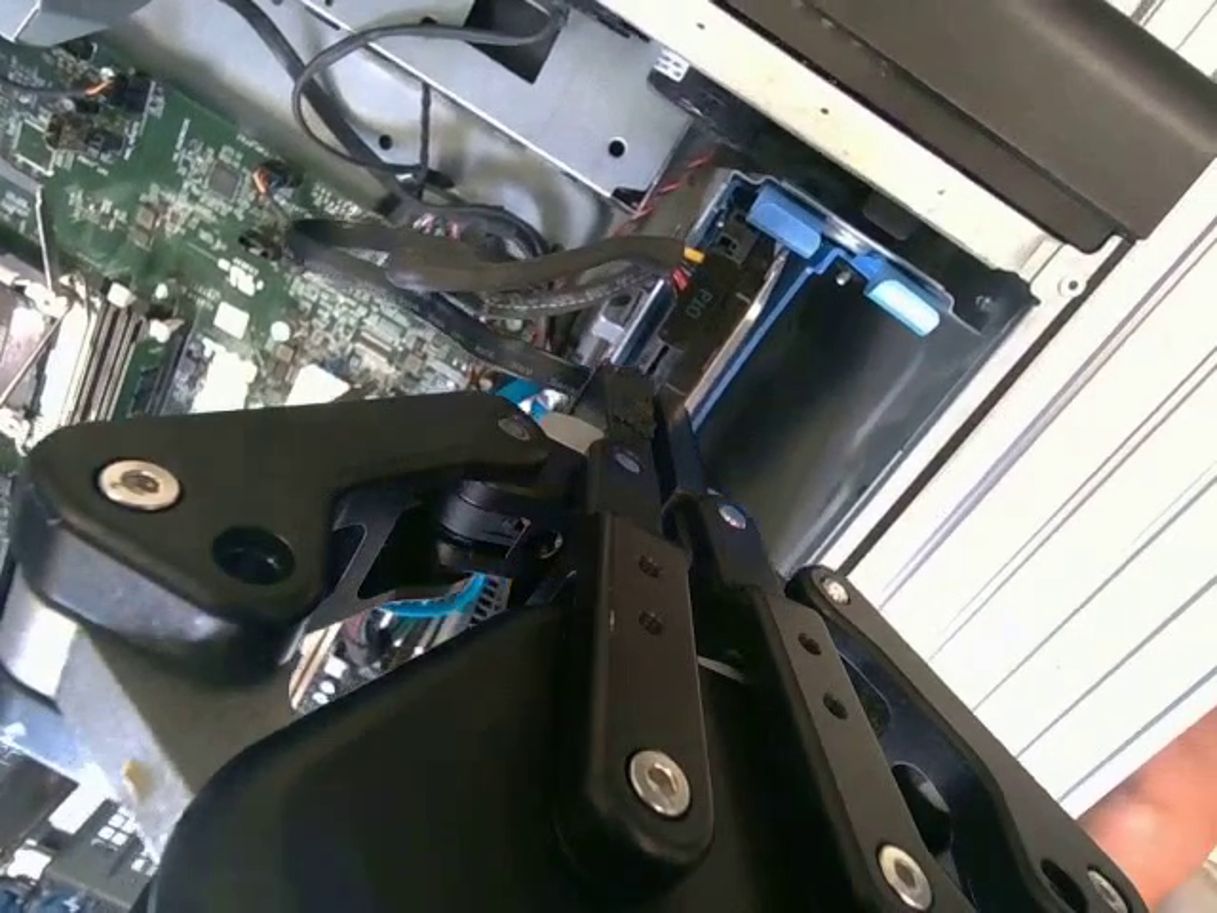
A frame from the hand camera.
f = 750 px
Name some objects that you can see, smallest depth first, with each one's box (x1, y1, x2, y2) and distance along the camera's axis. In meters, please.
black cable: [291, 0, 563, 162], 0.214 m
black cable: [388, 198, 551, 257], 0.293 m
black cable: [219, 0, 426, 196], 0.299 m
green motherboard: [0, 46, 473, 424], 0.311 m

